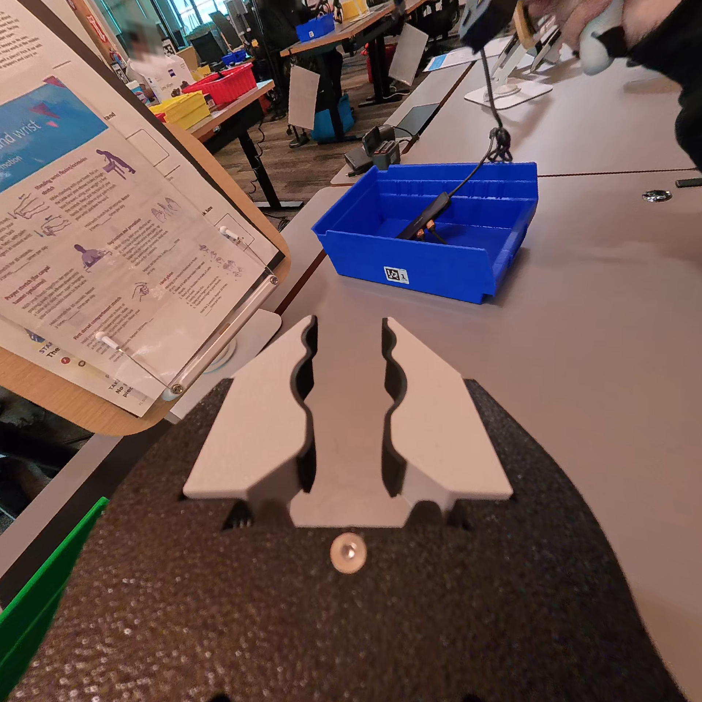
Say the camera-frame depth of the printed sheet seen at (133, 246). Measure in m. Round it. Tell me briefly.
The printed sheet seen at (133, 246) sits 0.33m from the camera.
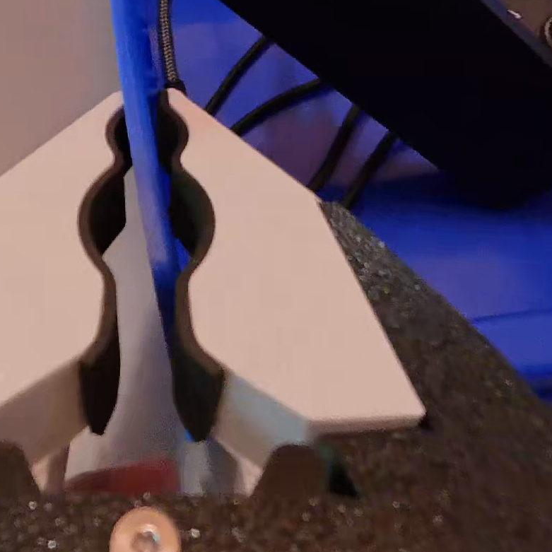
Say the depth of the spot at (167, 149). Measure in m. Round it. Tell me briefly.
The spot at (167, 149) sits 0.12m from the camera.
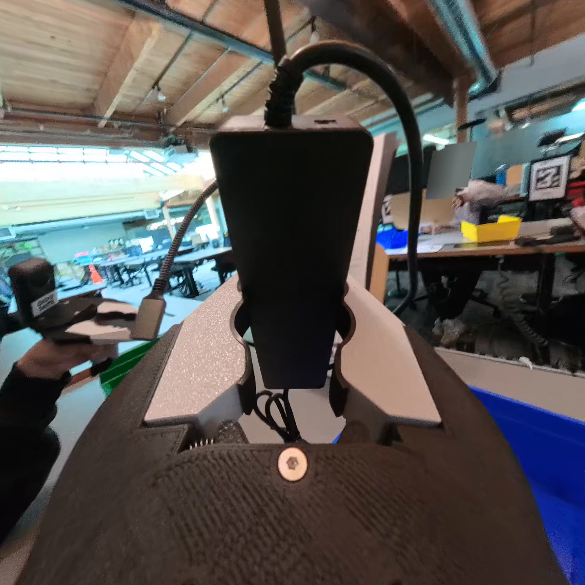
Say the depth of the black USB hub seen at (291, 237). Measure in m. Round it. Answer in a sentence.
The black USB hub seen at (291, 237) sits 0.09m from the camera.
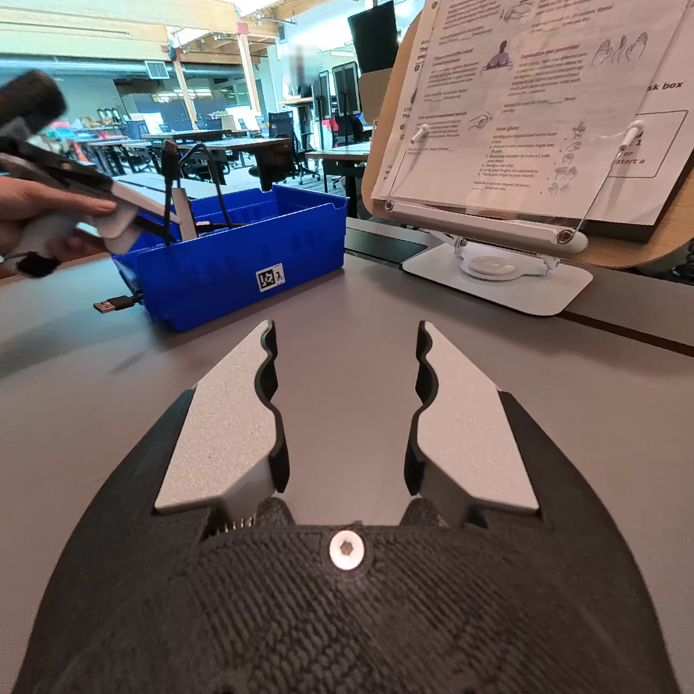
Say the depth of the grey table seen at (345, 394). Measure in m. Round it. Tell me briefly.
The grey table seen at (345, 394) sits 0.26m from the camera.
